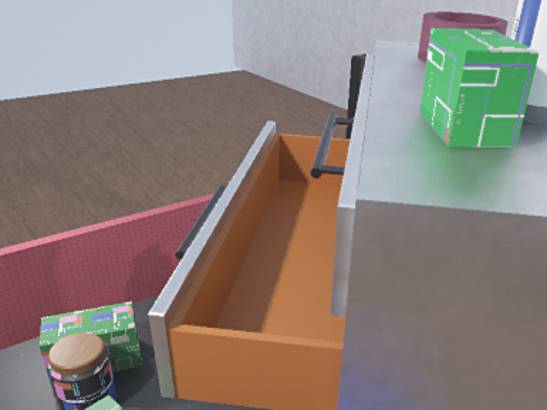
Of the box at (476, 87) and the jar at (80, 372), the camera is farther from the jar.
The spot at (124, 353) has a depth from the camera of 78.1 cm.
Of the spot at (448, 338) and the spot at (301, 141), the one sitting further away is the spot at (301, 141).
Of the spot at (344, 254) and the spot at (76, 274), the more distant from the viewpoint is the spot at (76, 274).
The image puts the spot at (378, 365) at a depth of 37.1 cm.
